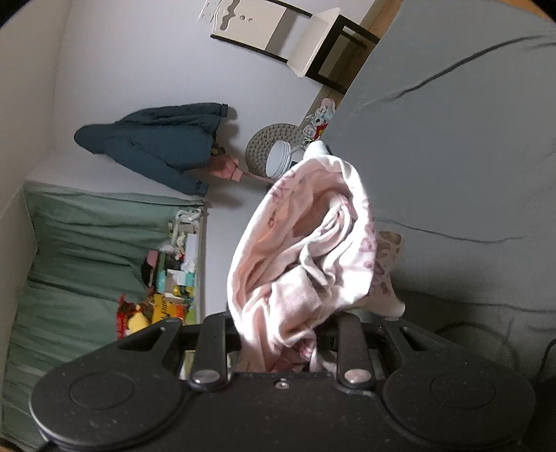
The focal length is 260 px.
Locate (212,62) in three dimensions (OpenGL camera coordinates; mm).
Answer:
(-405, 1054, -1214)

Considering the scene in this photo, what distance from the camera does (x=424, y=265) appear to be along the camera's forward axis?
1.083ft

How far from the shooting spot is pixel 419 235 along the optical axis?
0.346 metres

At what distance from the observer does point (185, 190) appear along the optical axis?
133.1 centimetres

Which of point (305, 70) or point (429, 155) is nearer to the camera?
point (429, 155)

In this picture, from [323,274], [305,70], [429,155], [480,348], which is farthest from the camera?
[305,70]

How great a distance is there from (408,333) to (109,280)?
199.4 cm

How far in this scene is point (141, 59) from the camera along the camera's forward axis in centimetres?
107.8

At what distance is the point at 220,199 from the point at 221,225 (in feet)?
0.796

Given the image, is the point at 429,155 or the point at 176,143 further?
the point at 176,143

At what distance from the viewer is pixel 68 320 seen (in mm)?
1229

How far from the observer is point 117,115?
1.287 meters

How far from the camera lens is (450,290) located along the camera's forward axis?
0.283 m

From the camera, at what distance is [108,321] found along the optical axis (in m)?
1.360

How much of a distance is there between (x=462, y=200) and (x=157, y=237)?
5.673 ft

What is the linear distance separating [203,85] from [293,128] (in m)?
0.681

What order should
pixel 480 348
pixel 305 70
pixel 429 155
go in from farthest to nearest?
pixel 305 70, pixel 429 155, pixel 480 348

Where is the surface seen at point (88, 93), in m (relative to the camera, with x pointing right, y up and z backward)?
(-1.239, 0.945, -1.097)

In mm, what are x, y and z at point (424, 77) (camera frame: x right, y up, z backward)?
(259, 294, -340)

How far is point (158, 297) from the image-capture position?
141.6 centimetres

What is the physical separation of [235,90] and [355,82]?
1114 mm

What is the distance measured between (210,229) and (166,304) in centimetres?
52.9

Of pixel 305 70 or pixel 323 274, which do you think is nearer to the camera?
pixel 323 274
